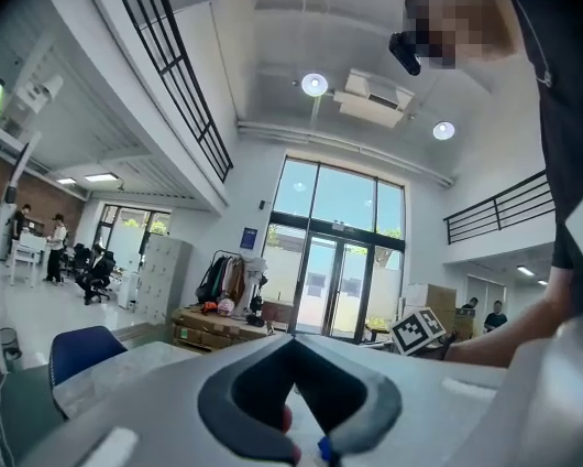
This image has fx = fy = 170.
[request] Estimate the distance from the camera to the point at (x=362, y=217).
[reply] 13.0 ft
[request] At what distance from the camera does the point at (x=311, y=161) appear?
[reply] 14.1 ft
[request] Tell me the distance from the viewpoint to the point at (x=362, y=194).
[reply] 13.6 ft
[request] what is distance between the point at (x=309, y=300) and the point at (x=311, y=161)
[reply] 11.4 ft
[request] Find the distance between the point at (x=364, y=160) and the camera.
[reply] 13.4 ft
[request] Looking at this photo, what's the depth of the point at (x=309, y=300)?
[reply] 11.3 ft
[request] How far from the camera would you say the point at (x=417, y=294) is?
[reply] 6.9 ft
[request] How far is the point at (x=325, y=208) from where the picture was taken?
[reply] 13.0 ft
